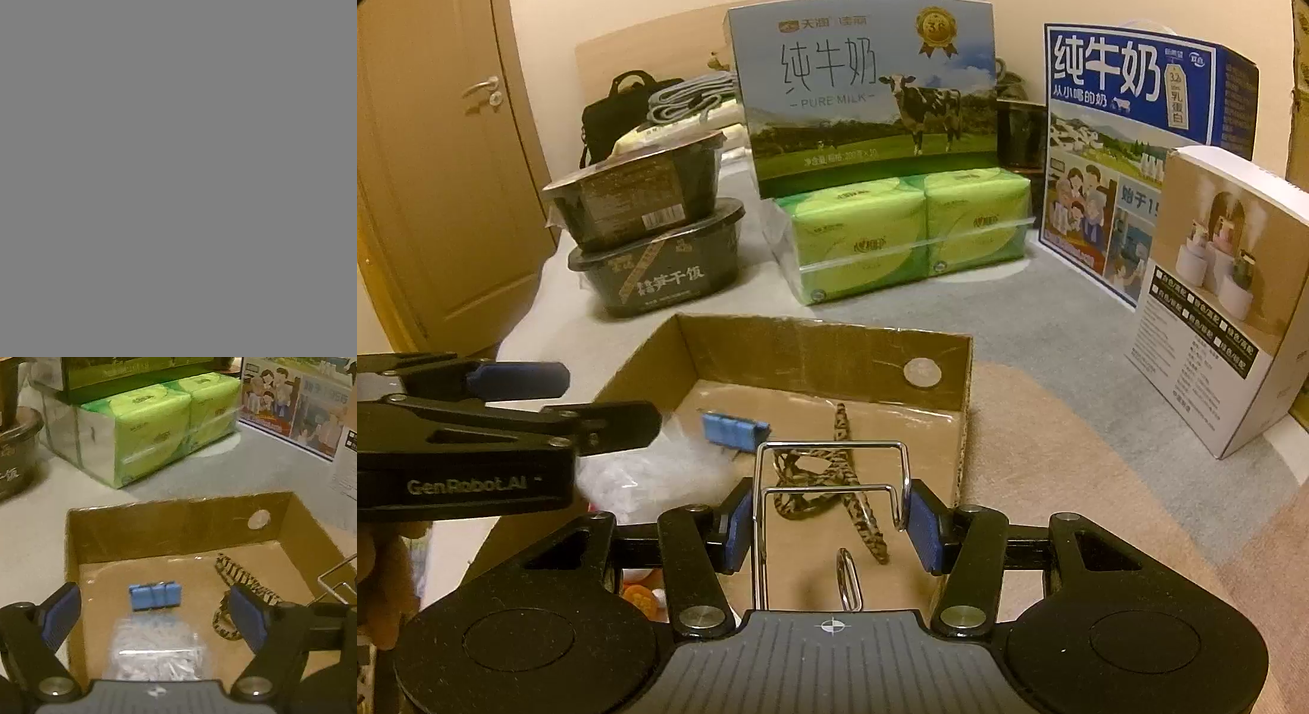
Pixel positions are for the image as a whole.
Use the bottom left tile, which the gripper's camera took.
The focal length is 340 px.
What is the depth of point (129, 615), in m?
0.262
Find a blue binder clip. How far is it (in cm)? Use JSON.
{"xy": [155, 596], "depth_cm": 26.1}
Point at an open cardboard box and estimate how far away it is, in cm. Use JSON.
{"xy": [179, 509], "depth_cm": 29.0}
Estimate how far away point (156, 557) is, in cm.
31.6
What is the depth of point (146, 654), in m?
0.168
